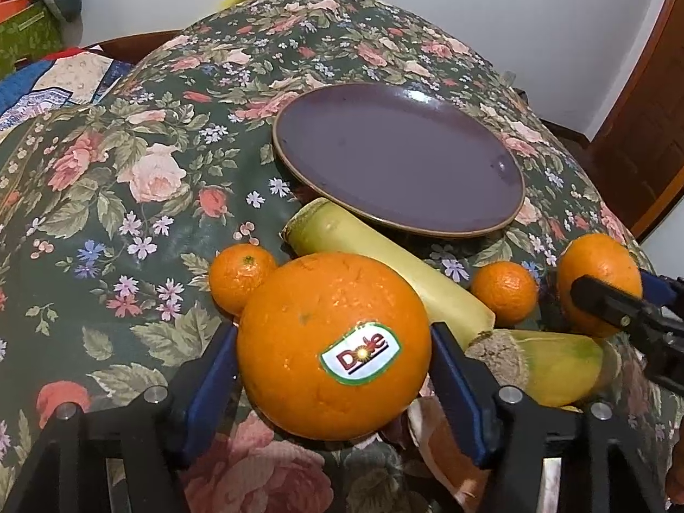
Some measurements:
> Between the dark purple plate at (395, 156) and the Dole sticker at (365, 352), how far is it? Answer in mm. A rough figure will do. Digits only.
189
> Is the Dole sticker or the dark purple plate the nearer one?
Dole sticker
